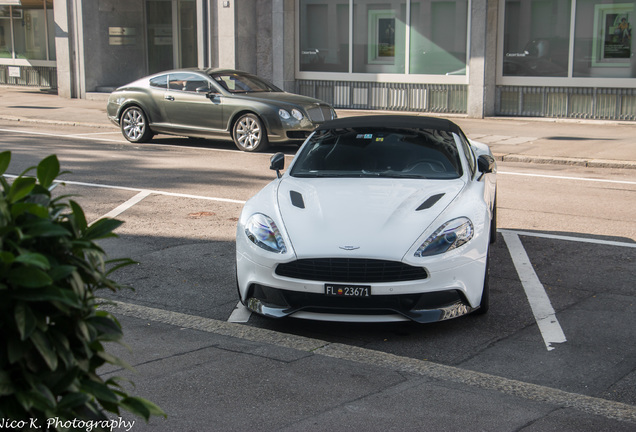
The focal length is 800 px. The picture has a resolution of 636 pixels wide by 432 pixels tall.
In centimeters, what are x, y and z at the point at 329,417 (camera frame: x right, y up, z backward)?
(6, -109, -436)

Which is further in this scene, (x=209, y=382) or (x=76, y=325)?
(x=209, y=382)

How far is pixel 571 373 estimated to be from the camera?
5.11 metres

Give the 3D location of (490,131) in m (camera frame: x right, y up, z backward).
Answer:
(4.04, 1.98, -18.80)

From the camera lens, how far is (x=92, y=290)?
2586 mm

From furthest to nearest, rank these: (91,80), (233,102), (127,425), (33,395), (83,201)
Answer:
(91,80), (233,102), (83,201), (127,425), (33,395)

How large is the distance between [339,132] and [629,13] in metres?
14.8

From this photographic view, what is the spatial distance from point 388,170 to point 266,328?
1963mm

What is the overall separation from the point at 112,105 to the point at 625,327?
13.6 metres

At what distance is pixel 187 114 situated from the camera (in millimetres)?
16469

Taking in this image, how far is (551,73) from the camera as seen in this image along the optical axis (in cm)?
2084

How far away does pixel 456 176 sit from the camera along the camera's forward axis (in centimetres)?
699

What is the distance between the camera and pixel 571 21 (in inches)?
808

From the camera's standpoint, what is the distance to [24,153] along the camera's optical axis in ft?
48.9

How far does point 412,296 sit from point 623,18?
16739mm

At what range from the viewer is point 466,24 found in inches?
861

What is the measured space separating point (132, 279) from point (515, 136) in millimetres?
12422

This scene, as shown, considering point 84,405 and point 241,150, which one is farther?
point 241,150

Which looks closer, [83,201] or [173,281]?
[173,281]

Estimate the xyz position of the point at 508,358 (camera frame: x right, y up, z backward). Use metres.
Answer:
(1.28, -0.96, -5.39)

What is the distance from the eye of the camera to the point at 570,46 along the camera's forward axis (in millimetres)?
20562

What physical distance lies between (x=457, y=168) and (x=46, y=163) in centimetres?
500

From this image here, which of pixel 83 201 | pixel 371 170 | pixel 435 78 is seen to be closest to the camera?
pixel 371 170
